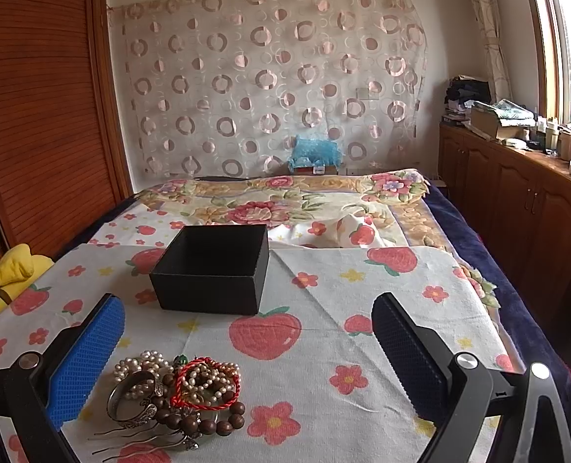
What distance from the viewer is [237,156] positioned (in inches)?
86.32

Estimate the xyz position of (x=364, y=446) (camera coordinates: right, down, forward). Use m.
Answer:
(0.069, 0.174, 0.195)

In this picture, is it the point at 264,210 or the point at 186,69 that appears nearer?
the point at 264,210

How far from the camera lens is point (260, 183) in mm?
1529

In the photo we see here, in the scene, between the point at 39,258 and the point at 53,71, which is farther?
the point at 53,71

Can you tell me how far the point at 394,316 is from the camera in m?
0.093

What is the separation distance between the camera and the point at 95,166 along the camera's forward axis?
1160mm

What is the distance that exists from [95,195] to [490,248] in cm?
208.3

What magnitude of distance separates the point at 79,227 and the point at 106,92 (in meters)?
0.683

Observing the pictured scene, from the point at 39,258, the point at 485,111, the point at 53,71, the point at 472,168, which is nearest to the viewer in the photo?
the point at 39,258

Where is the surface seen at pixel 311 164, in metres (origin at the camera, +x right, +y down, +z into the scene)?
(0.186, -0.464, 2.087)

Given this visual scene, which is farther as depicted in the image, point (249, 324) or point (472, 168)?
point (472, 168)

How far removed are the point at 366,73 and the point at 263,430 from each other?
215.3 centimetres

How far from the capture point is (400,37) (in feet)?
5.577

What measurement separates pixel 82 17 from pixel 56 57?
29.0 centimetres

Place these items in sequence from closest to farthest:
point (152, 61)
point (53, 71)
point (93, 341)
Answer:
1. point (93, 341)
2. point (53, 71)
3. point (152, 61)

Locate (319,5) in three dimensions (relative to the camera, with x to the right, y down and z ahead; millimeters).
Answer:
(283, -1535, 1651)

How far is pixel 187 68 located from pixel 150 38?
1.350 feet

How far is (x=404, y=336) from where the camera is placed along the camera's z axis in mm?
86

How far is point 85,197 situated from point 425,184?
1.545 m

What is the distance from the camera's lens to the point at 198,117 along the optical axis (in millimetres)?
2063

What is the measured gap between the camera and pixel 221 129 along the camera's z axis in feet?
6.886

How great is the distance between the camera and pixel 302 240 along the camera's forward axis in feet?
3.401
